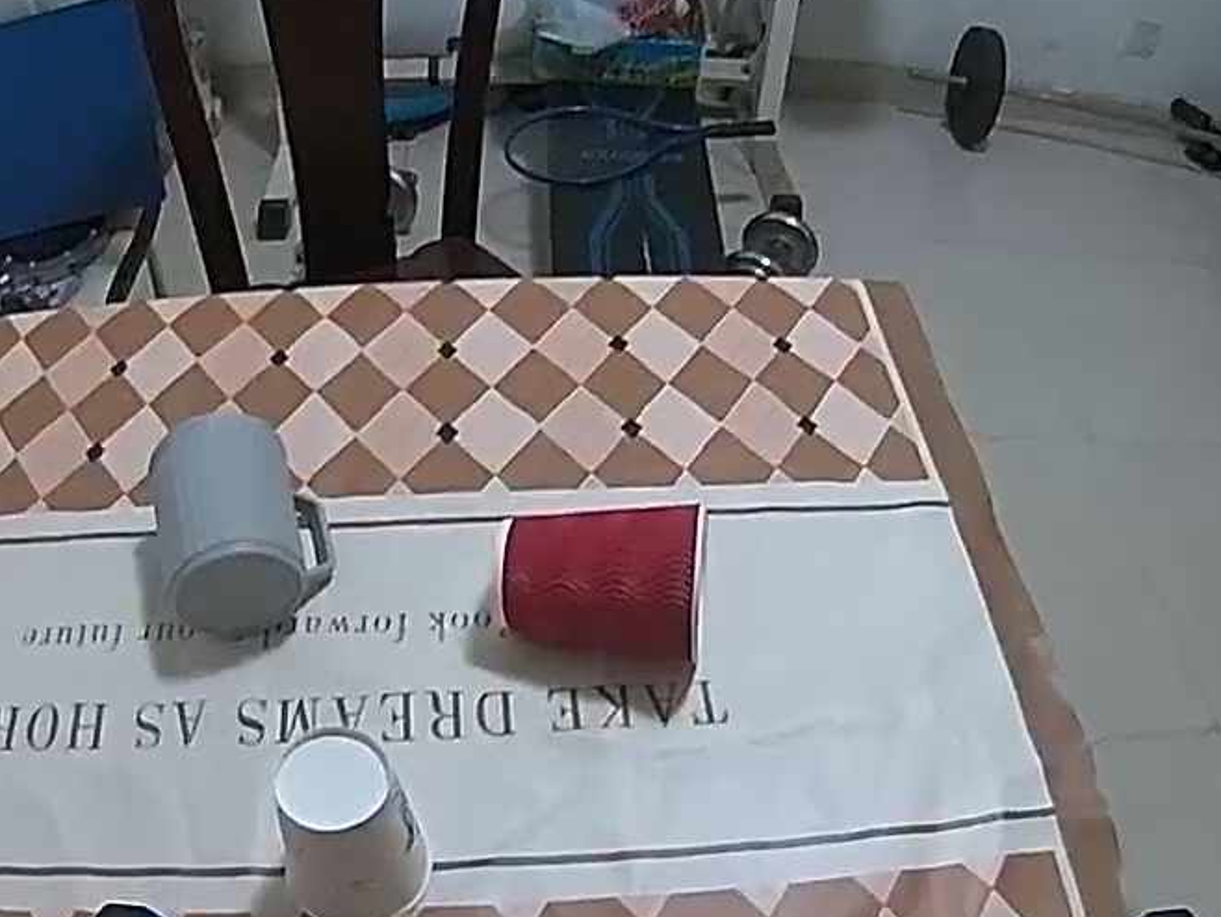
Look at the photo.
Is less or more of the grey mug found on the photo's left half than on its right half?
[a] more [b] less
[a] more
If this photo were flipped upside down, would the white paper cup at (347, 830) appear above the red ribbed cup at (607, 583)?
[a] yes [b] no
[a] yes
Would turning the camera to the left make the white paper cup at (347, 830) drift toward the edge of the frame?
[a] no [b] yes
[a] no
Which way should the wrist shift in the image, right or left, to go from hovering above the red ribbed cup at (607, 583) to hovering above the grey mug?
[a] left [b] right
[a] left
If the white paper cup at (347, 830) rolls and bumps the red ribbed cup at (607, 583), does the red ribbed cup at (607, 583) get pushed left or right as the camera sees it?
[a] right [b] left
[a] right
